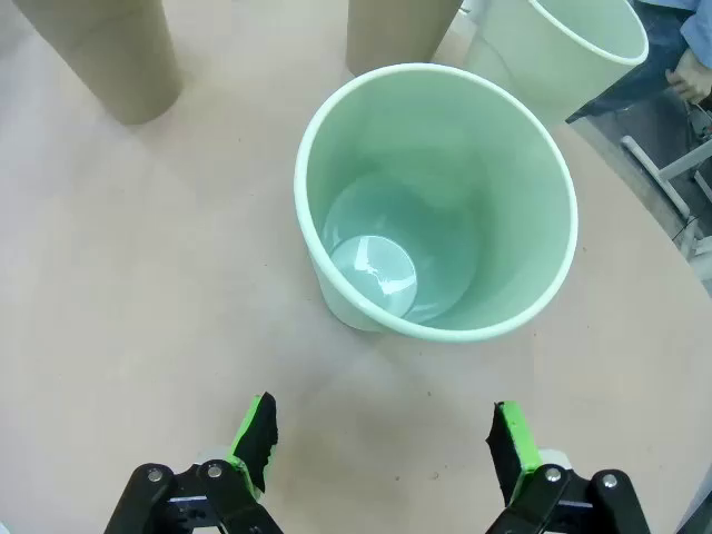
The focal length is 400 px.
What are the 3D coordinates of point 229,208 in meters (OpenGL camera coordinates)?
(-0.087, 0.050, -0.260)

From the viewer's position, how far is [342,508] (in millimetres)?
237

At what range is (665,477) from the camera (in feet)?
0.87

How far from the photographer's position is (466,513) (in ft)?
0.80

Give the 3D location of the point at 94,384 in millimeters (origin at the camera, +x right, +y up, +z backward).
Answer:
(-184, -71, -229)

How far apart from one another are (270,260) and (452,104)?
166 mm

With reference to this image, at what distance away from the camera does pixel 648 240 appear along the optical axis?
29.9cm

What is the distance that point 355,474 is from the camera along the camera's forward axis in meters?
0.24

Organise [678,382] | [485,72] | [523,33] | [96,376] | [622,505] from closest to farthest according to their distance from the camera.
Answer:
[622,505] < [523,33] < [485,72] < [96,376] < [678,382]

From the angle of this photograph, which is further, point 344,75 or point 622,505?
point 344,75

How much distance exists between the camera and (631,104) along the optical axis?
0.73 metres

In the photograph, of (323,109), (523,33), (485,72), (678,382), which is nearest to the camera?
(323,109)

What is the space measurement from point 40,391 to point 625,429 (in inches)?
18.47

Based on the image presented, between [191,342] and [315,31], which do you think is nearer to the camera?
[191,342]

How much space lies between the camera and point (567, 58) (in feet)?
0.46

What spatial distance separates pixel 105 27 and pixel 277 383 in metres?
0.24

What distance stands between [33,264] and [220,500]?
276 millimetres

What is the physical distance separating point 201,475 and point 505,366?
0.23 metres

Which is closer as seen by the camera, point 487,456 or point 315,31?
point 487,456

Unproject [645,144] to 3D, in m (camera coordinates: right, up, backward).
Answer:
(1.339, 0.641, -1.424)

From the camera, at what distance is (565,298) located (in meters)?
0.28

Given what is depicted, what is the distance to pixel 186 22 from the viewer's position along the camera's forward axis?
28.0 centimetres

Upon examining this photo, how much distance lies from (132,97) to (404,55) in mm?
192
